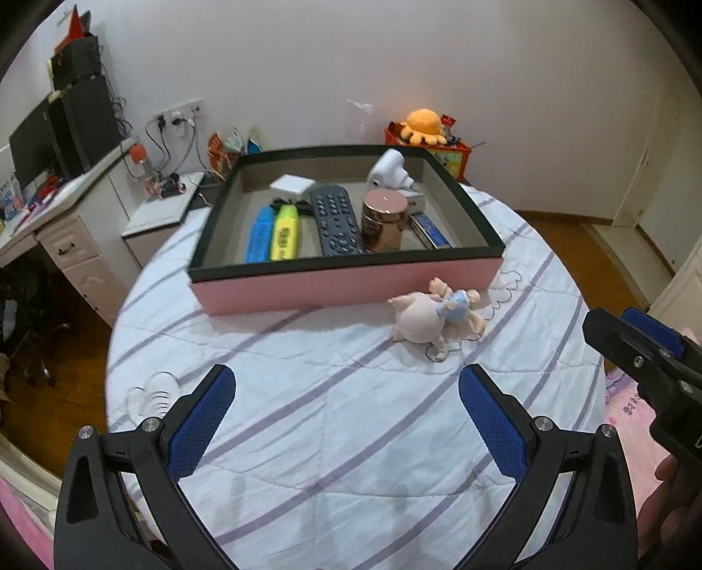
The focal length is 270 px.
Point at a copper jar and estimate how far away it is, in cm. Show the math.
Location: (384, 218)
Edge pixels: (361, 218), (405, 223)
Span in pixels = √((405 − 361)² + (223 − 218)²) = 44 px
Actual span ≈ 4.4 cm
Depth = focal length × actual span ÷ span in pixels = 270 × 4.4 ÷ 44 = 27.0 cm
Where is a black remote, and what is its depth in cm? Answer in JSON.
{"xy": [340, 234], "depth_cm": 27.4}
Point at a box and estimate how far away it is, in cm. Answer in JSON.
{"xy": [227, 286], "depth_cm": 20.8}
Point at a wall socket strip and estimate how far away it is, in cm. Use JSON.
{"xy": [188, 109], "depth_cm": 81.2}
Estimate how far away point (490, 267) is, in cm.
23.0
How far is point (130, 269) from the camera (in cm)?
85.4
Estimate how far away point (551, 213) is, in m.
1.582
